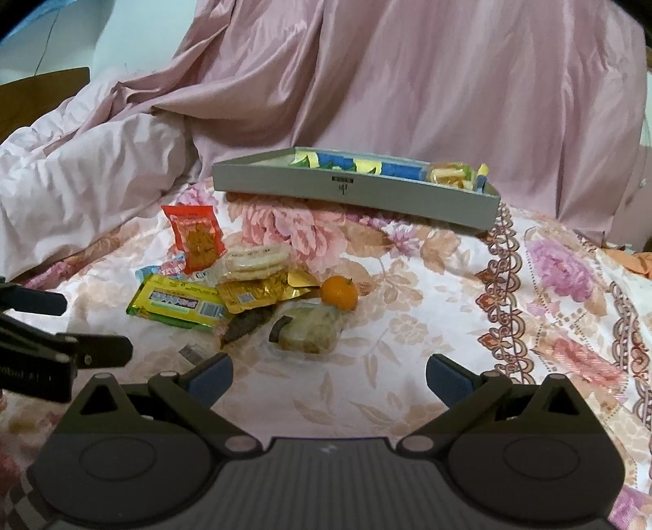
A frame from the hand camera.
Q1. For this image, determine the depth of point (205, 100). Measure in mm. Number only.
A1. 410

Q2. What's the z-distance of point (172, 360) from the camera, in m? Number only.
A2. 0.218

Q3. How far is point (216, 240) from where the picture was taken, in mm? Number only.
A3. 369

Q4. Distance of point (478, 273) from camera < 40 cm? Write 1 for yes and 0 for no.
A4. 1

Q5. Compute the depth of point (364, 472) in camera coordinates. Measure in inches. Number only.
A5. 1.9

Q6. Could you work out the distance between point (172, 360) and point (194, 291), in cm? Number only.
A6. 7.7

